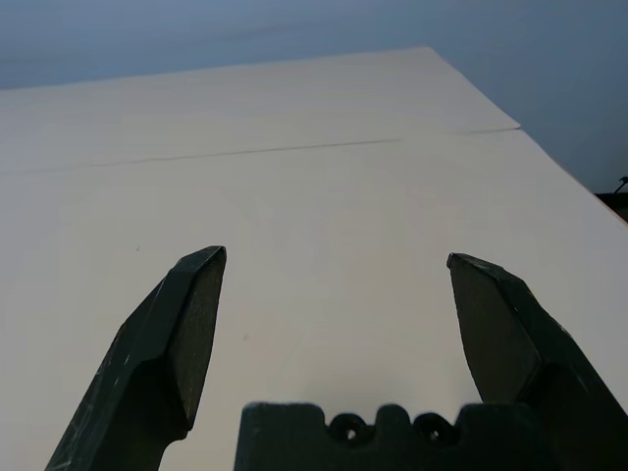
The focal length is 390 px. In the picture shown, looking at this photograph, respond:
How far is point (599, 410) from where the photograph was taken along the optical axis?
67mm

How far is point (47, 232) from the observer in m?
0.351

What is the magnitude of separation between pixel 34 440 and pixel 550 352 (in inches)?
9.12

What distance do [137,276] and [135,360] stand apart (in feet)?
0.793

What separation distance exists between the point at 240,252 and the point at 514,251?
0.634ft

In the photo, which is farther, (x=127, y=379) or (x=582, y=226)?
(x=582, y=226)

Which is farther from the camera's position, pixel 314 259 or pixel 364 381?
pixel 314 259

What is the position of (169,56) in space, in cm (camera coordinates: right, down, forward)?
(-26.5, -34.1, 73.1)

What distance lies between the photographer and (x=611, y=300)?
21.3 centimetres

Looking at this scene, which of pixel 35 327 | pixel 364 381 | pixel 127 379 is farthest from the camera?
pixel 35 327

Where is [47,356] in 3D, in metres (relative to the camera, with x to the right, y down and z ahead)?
(-0.162, 0.075, 0.237)

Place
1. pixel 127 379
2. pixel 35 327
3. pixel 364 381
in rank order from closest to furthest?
pixel 127 379, pixel 364 381, pixel 35 327

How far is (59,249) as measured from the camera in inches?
13.00

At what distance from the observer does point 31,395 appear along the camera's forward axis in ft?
0.701

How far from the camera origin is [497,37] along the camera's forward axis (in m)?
0.775

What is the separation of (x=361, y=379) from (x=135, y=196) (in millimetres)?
295

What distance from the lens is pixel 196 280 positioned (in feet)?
0.307

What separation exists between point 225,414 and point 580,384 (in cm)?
16.2

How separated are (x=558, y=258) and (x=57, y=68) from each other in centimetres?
86.1

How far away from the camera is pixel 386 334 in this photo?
21.4 cm

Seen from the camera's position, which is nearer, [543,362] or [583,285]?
[543,362]

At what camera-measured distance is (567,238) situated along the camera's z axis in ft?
0.843

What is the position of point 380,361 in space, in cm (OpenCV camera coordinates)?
(3.7, 6.5, 20.0)
